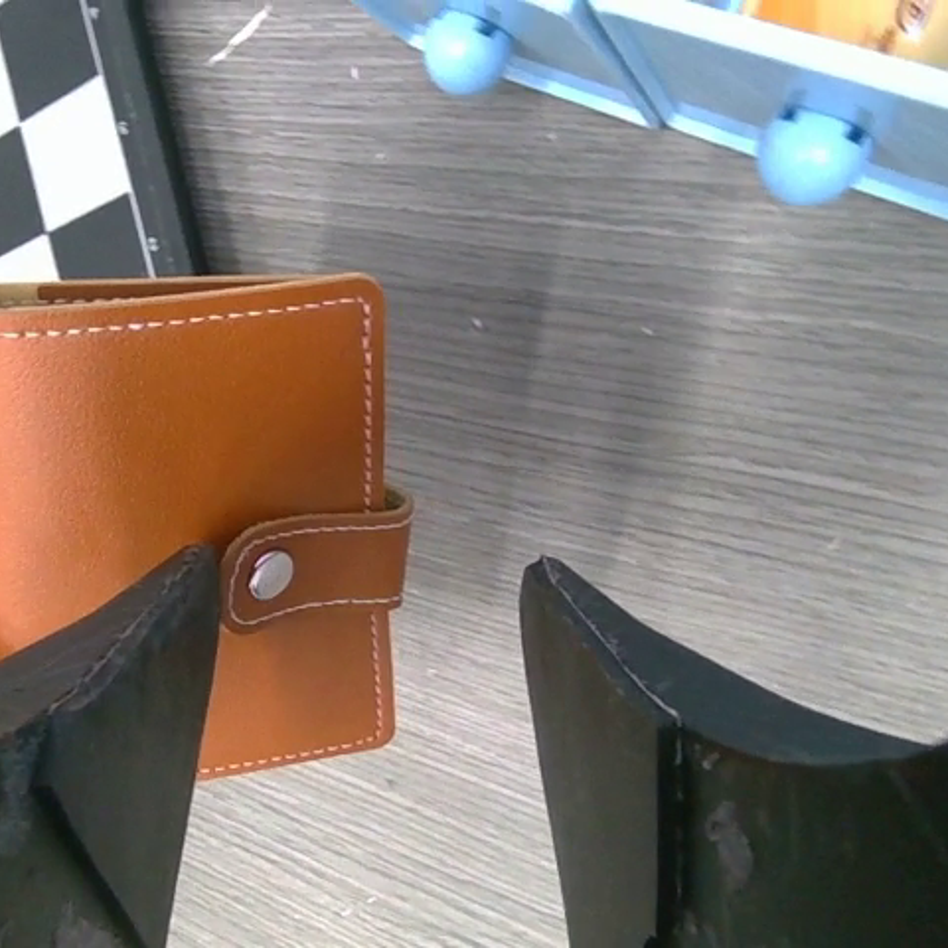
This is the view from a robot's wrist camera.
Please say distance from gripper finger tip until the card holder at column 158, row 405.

around 46 mm

